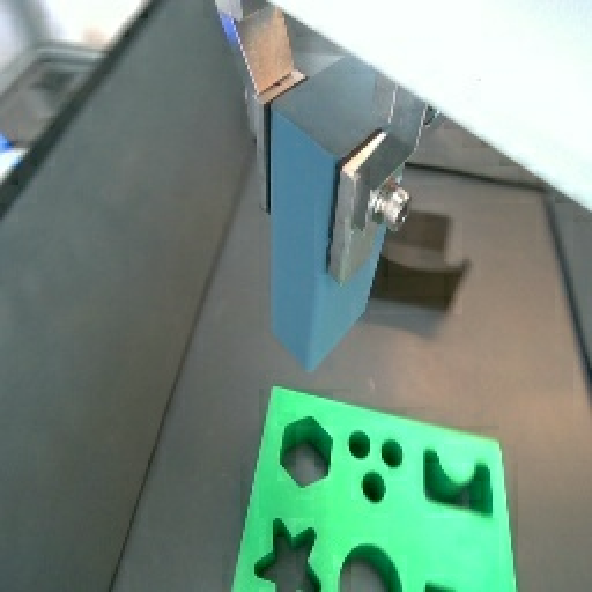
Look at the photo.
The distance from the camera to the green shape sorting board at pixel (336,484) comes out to 333 mm.
